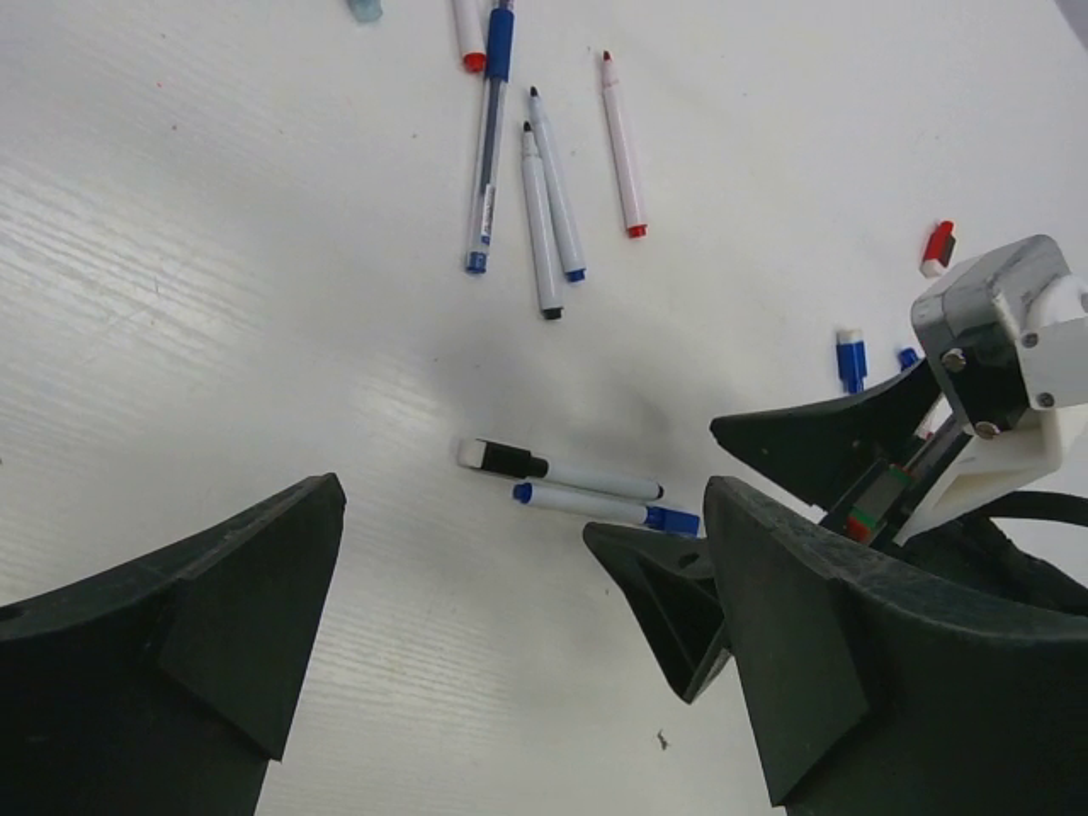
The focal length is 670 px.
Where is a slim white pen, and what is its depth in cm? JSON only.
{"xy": [614, 102], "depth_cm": 31.5}
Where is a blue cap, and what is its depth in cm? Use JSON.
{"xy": [670, 517], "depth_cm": 33.5}
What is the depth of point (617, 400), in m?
0.33
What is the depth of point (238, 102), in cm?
23.8
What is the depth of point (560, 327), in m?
0.31
